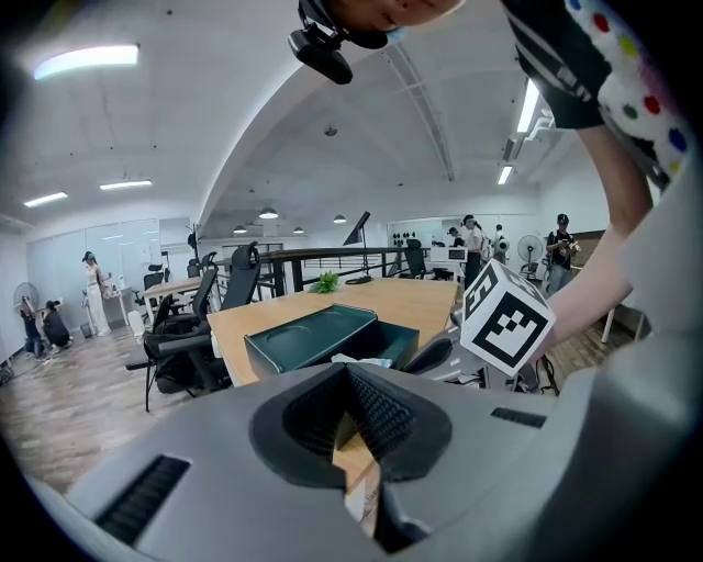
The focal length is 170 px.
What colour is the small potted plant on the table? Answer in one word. Green
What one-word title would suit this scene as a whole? Workspace
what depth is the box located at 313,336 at about 30 cm
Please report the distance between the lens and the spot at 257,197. about 516 cm
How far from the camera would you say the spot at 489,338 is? about 10 cm
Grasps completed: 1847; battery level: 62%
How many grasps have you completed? I have completed 1847 grasps.
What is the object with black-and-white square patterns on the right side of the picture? It is a white cube with black-and-white fiducial markers on its faces.
